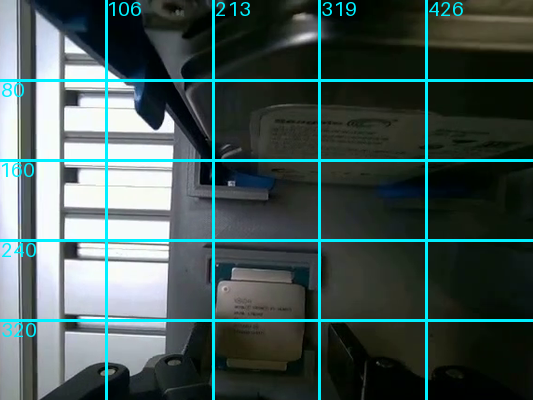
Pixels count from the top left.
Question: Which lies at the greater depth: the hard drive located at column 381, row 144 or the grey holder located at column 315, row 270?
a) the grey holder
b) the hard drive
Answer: a

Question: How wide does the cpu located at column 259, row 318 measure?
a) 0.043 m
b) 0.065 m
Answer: a

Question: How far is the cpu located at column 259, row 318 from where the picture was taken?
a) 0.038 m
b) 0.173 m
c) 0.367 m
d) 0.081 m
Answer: b

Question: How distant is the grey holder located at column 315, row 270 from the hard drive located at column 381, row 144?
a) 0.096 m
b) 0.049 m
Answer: a

